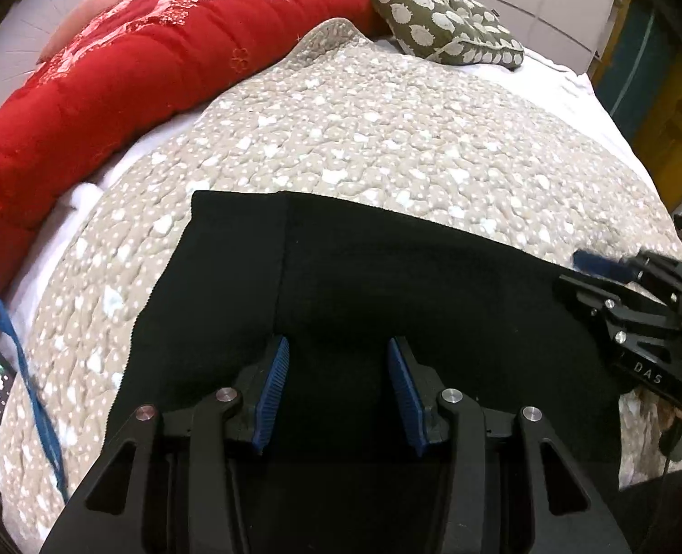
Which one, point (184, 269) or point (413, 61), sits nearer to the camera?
point (184, 269)

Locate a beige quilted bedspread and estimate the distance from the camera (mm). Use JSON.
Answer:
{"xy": [385, 130], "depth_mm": 212}

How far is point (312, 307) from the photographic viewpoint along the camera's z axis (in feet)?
0.392

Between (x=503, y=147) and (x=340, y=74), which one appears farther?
(x=340, y=74)

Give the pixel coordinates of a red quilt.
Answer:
[127,80]

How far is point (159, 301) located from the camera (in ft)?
0.393

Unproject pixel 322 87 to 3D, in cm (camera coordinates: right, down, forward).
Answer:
(-1.9, -20.2, 24.9)

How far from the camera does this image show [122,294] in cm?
12.1

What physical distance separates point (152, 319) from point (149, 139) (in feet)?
0.603

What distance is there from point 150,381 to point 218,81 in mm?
279

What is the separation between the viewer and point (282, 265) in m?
0.125

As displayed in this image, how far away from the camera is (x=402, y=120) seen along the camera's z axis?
0.222 m

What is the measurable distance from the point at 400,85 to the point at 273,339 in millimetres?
302

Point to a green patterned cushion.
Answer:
[449, 20]

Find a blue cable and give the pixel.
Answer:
(31, 389)

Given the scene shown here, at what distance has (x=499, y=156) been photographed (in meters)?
0.204

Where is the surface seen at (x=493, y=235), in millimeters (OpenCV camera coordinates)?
(101, -28, 165)

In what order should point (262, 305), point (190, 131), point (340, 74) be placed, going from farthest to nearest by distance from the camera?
point (340, 74), point (190, 131), point (262, 305)

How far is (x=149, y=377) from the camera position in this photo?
102mm

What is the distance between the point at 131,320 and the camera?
0.384 ft

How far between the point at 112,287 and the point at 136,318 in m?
0.029
